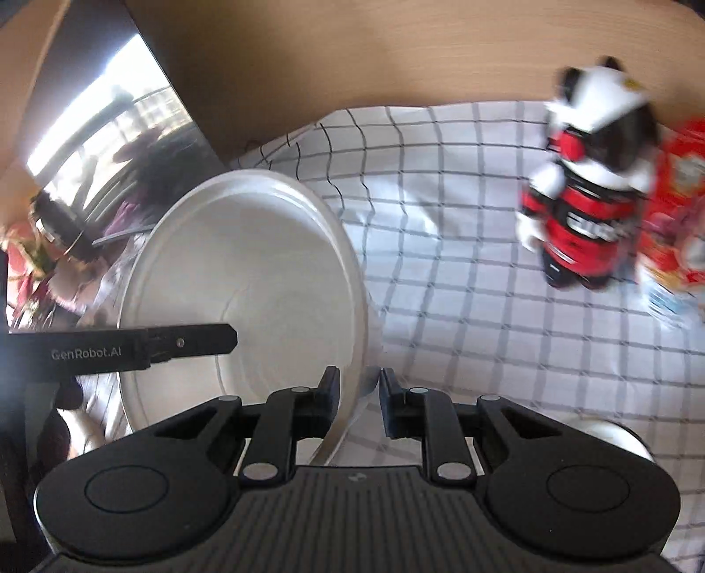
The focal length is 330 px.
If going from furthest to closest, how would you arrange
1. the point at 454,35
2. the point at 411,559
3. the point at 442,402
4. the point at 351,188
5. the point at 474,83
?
the point at 351,188
the point at 474,83
the point at 454,35
the point at 442,402
the point at 411,559

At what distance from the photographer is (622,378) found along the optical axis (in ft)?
0.817

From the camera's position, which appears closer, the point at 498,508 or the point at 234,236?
the point at 498,508

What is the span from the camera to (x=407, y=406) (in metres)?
0.097

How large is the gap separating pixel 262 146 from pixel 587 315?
18.04 inches

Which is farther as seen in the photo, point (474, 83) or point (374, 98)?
point (374, 98)

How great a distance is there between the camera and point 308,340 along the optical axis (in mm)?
154

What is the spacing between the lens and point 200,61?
0.315 metres

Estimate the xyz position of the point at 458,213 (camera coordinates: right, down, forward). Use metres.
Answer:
(0.116, -0.099, 0.358)

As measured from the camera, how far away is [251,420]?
8.1cm

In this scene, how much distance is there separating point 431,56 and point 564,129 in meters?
0.161

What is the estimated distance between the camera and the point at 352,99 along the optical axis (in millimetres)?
328

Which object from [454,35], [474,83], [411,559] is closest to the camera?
[411,559]

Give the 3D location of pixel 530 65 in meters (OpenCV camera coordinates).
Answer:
(0.159, -0.215, 0.215)

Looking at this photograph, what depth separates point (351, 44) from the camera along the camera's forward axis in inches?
10.32

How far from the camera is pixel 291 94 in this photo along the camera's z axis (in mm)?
344

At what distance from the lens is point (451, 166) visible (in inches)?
13.70

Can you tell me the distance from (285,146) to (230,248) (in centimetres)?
29.6

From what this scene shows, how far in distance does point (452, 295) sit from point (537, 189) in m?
0.165

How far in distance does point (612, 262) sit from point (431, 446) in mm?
280

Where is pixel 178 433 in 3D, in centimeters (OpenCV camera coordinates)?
(-4.5, 3.4, 6.9)

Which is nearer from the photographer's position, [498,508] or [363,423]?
[498,508]

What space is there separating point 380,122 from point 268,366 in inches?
11.94
